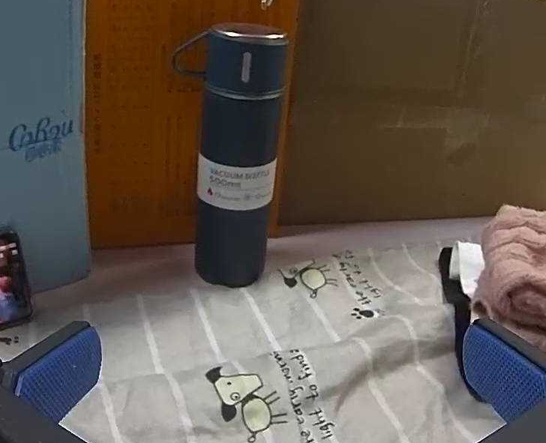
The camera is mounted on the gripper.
Of the pair the point at (342, 307) and the point at (316, 150), the one farther out is the point at (316, 150).
The point at (70, 192) sits 17.0 in from the camera.
The distance separating the point at (247, 60) and the point at (316, 150) is roughly 7.1 in.
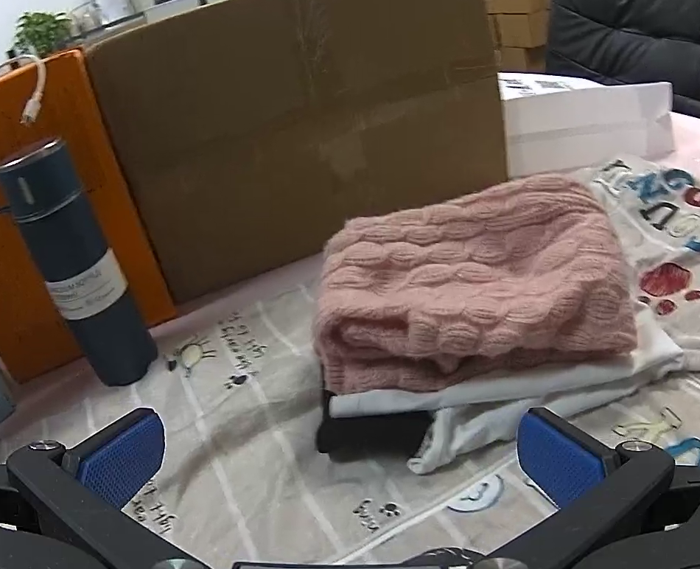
Of the pair the point at (569, 62) and the point at (435, 22), the one farther out is the point at (569, 62).
The point at (447, 449) sits 12.3 in from the camera.
The distance separating the point at (152, 88) and the point at (447, 449) is roughly 15.3 in.
